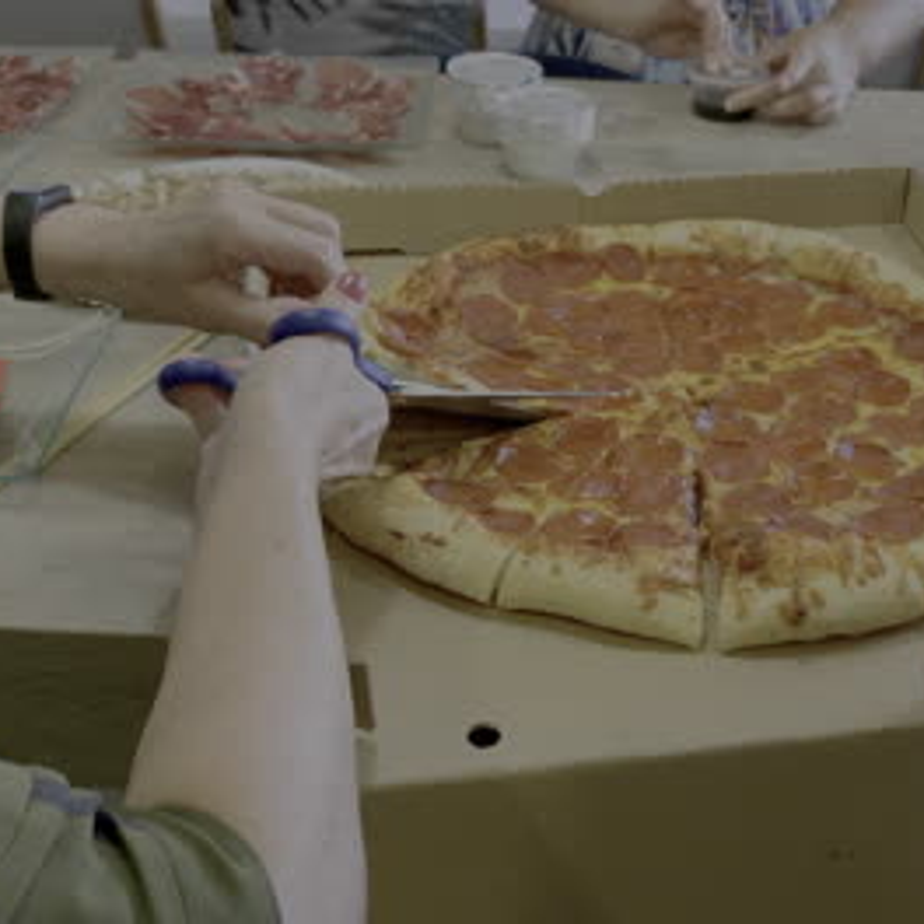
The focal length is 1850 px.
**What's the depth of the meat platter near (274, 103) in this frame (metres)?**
~1.550 metres

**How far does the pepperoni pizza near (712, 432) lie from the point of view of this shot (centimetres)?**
~113.9 centimetres

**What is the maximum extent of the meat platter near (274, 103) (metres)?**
~0.247 metres

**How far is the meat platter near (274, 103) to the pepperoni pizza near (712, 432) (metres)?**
~0.598 metres

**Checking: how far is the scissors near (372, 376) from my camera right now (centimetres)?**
~97.8 centimetres

